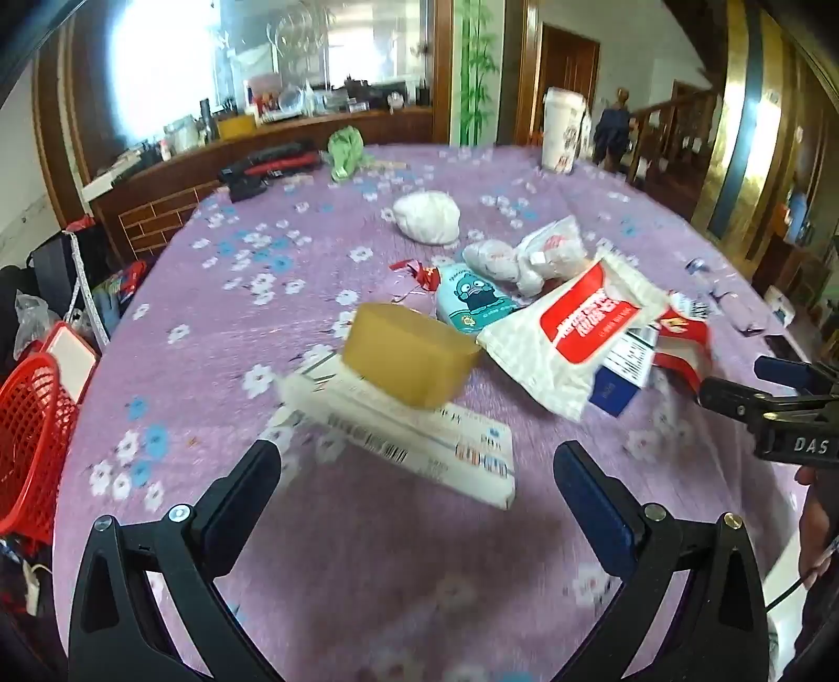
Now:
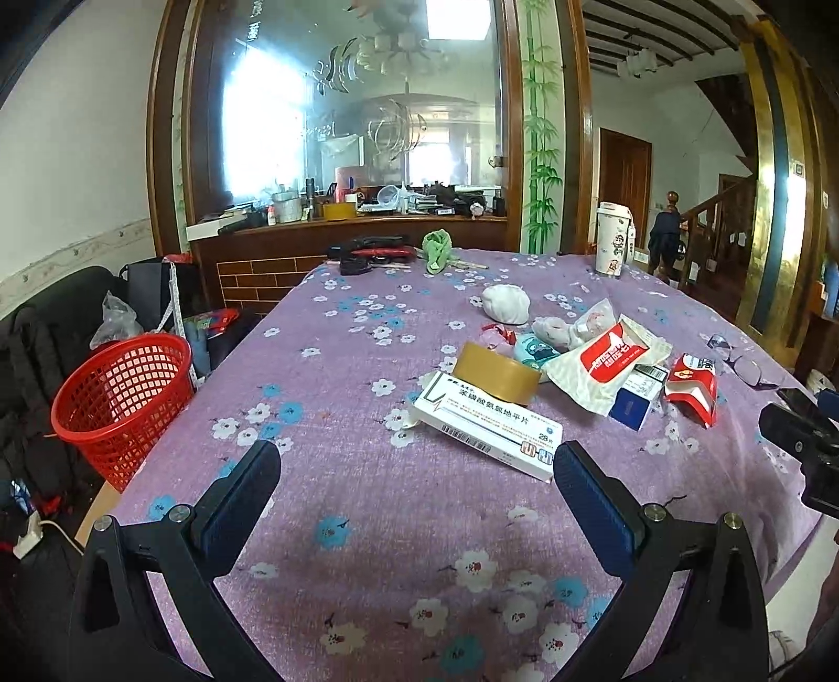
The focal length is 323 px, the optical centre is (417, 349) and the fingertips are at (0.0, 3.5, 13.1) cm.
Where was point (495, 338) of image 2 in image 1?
[404, 284]
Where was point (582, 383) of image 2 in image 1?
[542, 360]
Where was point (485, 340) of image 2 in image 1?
[391, 288]
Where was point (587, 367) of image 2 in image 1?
[550, 335]
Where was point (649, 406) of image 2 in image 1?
[637, 391]
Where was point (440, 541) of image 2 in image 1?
[346, 636]
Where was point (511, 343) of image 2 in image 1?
[430, 289]
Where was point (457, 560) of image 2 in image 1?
[372, 662]
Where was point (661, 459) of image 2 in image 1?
[647, 463]
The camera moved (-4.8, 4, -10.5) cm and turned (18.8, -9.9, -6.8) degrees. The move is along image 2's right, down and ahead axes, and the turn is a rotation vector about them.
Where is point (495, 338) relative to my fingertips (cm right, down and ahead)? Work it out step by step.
Match in image 1: (404, 284)
Lens distortion: small
Corrected for the turn = (404, 284) rotated by (-18.8, 9.9, 6.8) degrees = (462, 393)
Disparity in y = 393 - 338 = 55 px
Pixels from centre = 393 - 349 = 44 px
Depth = (focal length × move down - pixels from centre × move ahead) / disparity = (323 × 4 - 44 × (-10.5)) / 55 = (1292 - (-462)) / 55 = 1754 / 55 = 31.9 cm
Right of the camera = (x - centre x) × depth / focal length = (495 - 417) × 31.9 / 323 = 7.7 cm
Down from the camera = (y - centre y) × depth / focal length = (338 - 349) × 31.9 / 323 = -1.1 cm
Offset = (right, down, depth) - fingertips = (7.7, -1.1, 31.9) - (0.0, 3.5, 13.1) = (7.7, -4.6, 18.8) cm
If I closed now, would that point be between the fingertips? no
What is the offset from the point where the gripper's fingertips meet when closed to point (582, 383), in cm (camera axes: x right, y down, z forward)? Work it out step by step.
Match in image 1: (542, 360)
Lens distortion: large, but it mostly cancels out here
Corrected for the turn = (542, 360) rotated by (-18.8, 9.9, 6.8) degrees = (616, 500)
Disparity in y = 500 - 383 = 117 px
Pixels from centre = 500 - 349 = 151 px
Depth = (focal length × move down - pixels from centre × move ahead) / disparity = (323 × 4 - 151 × (-10.5)) / 117 = (1292 - (-1585.5)) / 117 = 2877.5 / 117 = 24.6 cm
Right of the camera ≈ 13.9 cm
Down from the camera ≈ 2.9 cm
Offset = (right, down, depth) - fingertips = (13.9, 2.9, 24.6) - (0.0, 3.5, 13.1) = (13.9, -0.6, 11.5) cm
If I closed now, would that point be between the fingertips? no
